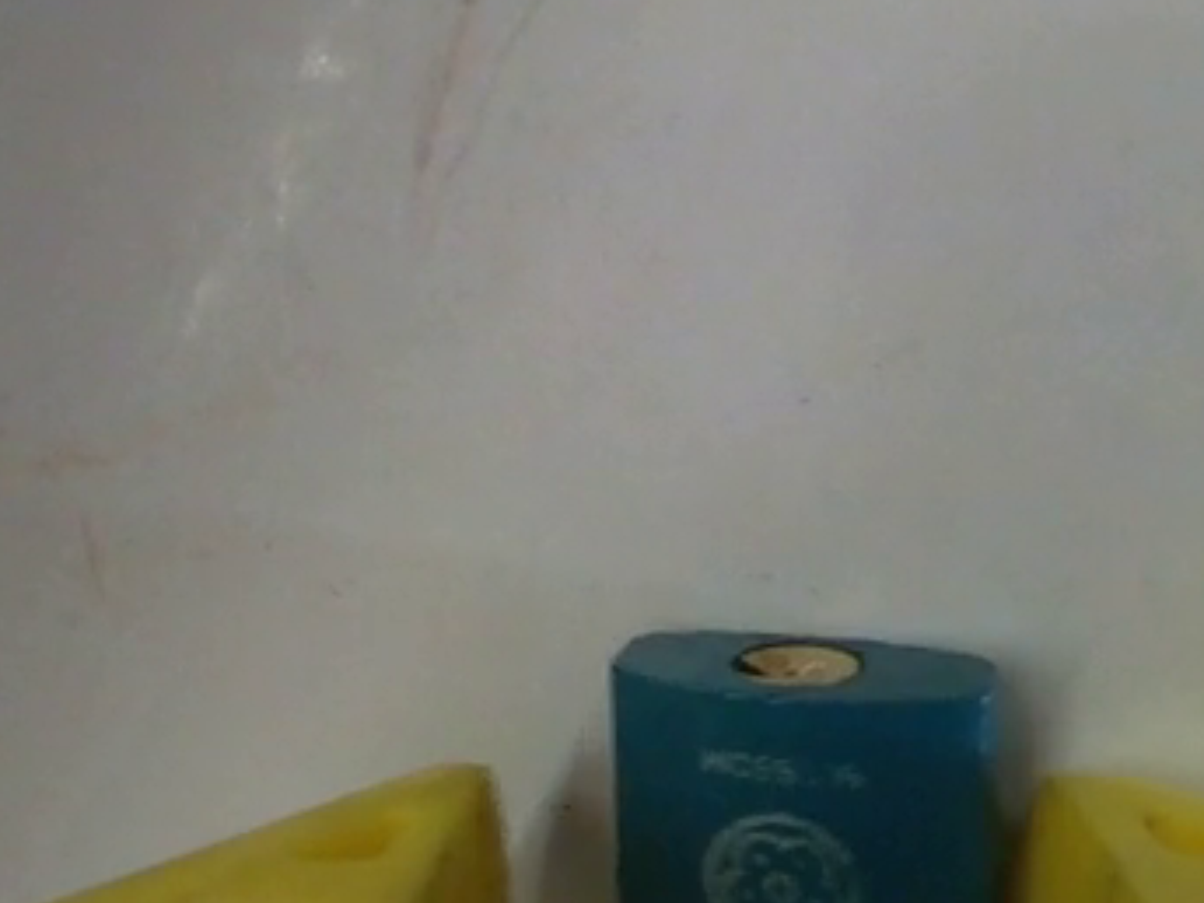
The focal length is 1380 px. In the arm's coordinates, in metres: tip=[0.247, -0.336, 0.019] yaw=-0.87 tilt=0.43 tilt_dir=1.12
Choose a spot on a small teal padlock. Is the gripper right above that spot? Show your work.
Small teal padlock: pixel (803, 785)
Where the gripper would land: (777, 839)
Error right in the picture ≈ 0.004 m
Error up in the picture ≈ 0.007 m
Picture right, in the arm's axes = (cos(yaw), sin(yaw)) = (cos(-0.87), sin(-0.87)) = (0.645, -0.764)
Picture up, in the arm's axes = (-sin(yaw), cos(yaw)) = (0.764, 0.645)
Move = error right · picture right + error up · picture up = 0.004 · (0.645, -0.764) + 0.007 · (0.764, 0.645) = (0.008, 0.001) m
Target = tip + move = (0.247, -0.336) + (0.008, 0.001) = (0.255, -0.335) m
Length of the move = √(0.008² + 0.001²) = 0.008 m
Lined up (within 0.02 m)? 0.008 < 0.02, so yes
